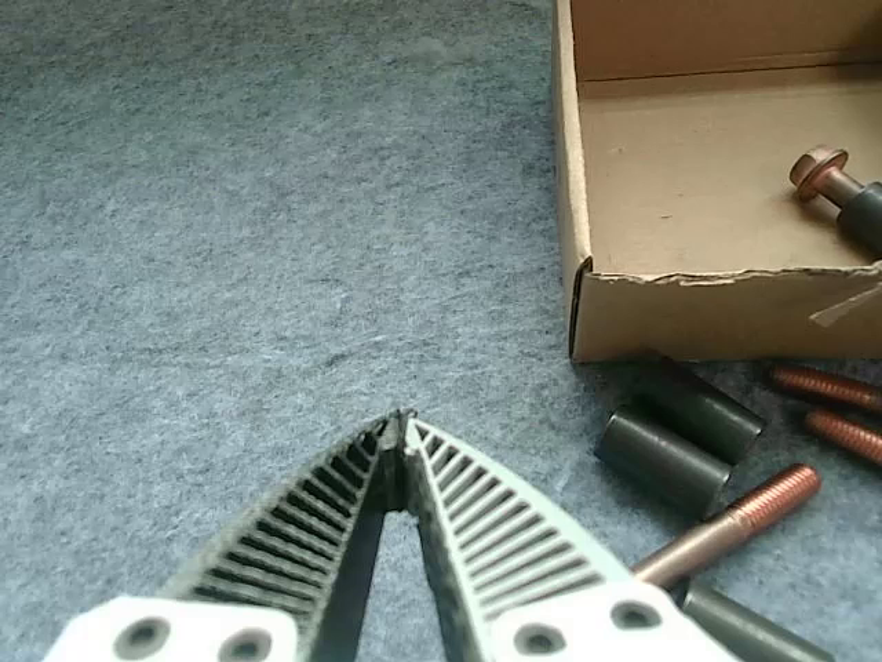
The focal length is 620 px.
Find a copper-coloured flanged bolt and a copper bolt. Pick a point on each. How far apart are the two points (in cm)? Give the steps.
Copper-coloured flanged bolt: pixel (816, 173), depth: about 22.2 cm
Copper bolt: pixel (749, 516), depth: about 16.4 cm
Difference in the image plane: about 11.7 cm
Depth difference = 22.2 - 16.4 = 5.8 cm
Distance = sqrt(difference in the image plane^2 + depth difference^2) = sqrt(11.7^2 + 5.8^2) = 13.1 cm
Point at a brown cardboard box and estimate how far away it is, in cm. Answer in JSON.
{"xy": [691, 102], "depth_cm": 26.5}
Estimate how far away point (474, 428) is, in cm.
19.8
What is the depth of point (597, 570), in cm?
8.5
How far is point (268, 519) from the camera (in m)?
0.095
